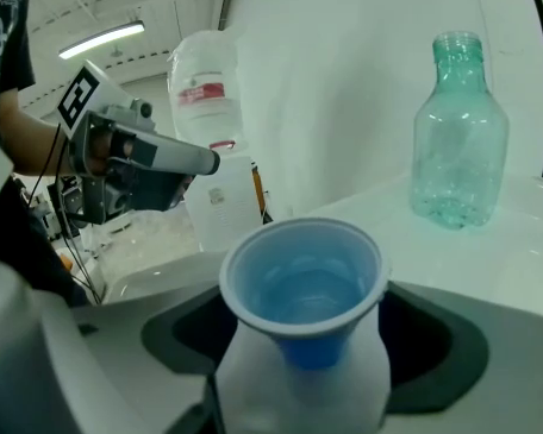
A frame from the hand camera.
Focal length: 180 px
<question>What's the length of the vector from the red-labelled plastic jug at (203, 88) to the cup at (301, 289)?</question>
<answer>734mm</answer>
<question>From where this photo was taken, how far away is the spot at (170, 219)?</question>
<answer>2617mm</answer>
<question>How far is the red-labelled plastic jug at (203, 88) beyond the spot at (301, 274) as seen from the camera?</question>
<answer>455mm</answer>
<question>Tell me the distance from the viewpoint to the cup at (301, 289).</question>
<answer>102mm</answer>
<question>how far away is the spot at (301, 162) from the camera in this shot</question>
<answer>821mm</answer>
<question>farther from camera: the spot at (150, 240) or the spot at (332, 62)?</question>
<answer>The spot at (150, 240)</answer>
<question>I want the one farther from the camera, the spot at (443, 98) or the spot at (426, 93).</question>
<answer>The spot at (426, 93)</answer>
<question>Estimate, in the real 3D scene, the distance from the spot at (170, 219) to the spot at (332, 62).</question>
<answer>2833mm</answer>
